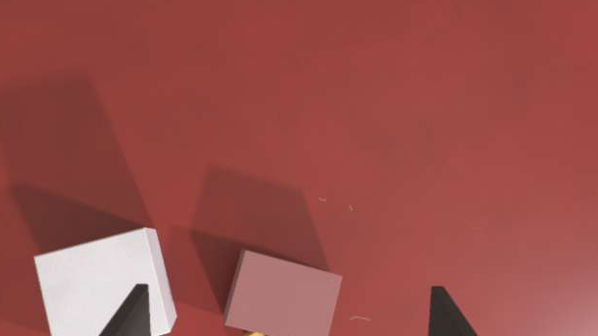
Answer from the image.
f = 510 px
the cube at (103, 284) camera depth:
0.220 m
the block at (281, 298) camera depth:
0.252 m
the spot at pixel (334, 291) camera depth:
0.257 m
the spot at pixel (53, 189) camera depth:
0.267 m
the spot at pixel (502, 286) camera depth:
0.302 m
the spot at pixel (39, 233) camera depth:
0.263 m
